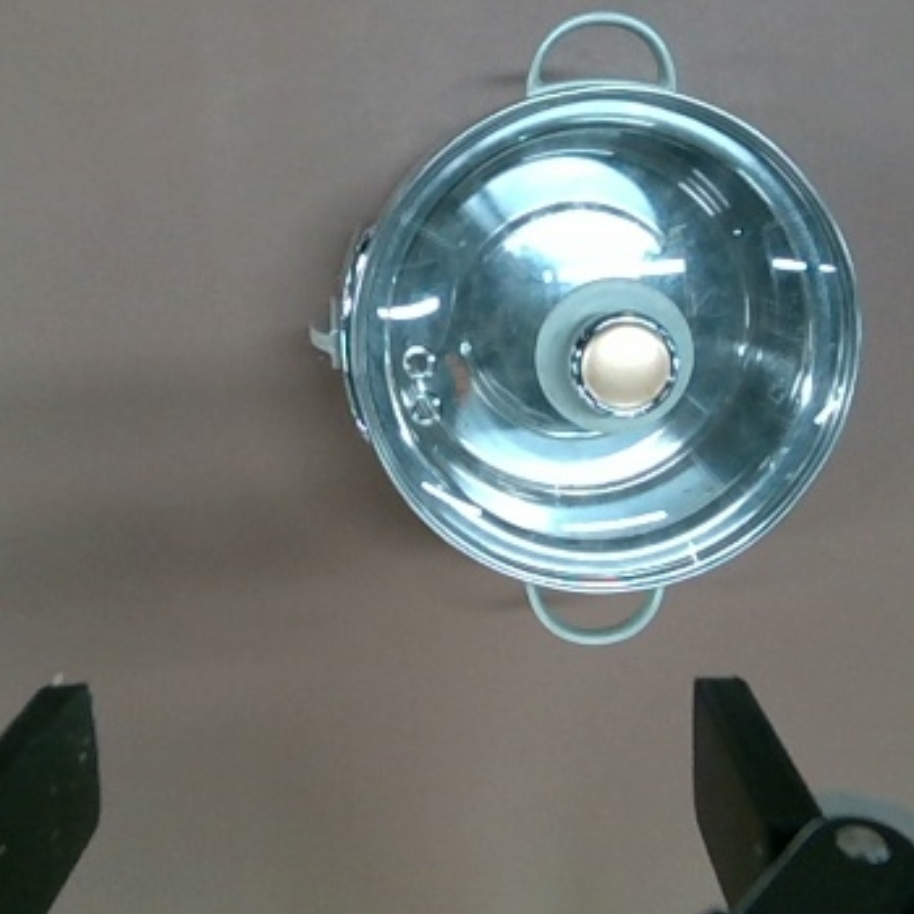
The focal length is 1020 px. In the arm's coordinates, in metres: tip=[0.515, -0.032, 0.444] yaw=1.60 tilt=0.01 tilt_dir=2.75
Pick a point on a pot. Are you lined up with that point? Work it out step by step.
Pot: at (593, 336)
Going straight down, the gripper lands at: (431, 371)
Error right in the picture ≈ 0.070 m
Error up in the picture ≈ 0.027 m
Picture right, in the arm's axes = (cos(yaw), sin(yaw)) = (cos(1.60), sin(1.60)) = (-0.029, 1.000)
Picture up, in the arm's axes = (-sin(yaw), cos(yaw)) = (-1.000, -0.029)
Move = error right × picture right + error up × picture up = 0.070 × (-0.029, 1.000) + 0.027 × (-1.000, -0.029) = (-0.029, 0.069) m
Target = tip + move = (0.515, -0.032) + (-0.029, 0.069) = (0.486, 0.037) m
Length of the move = √((-0.029)² + 0.069²) = 0.075 m
Lined up (within 0.02 m)? 0.075 ≥ 0.02, so no
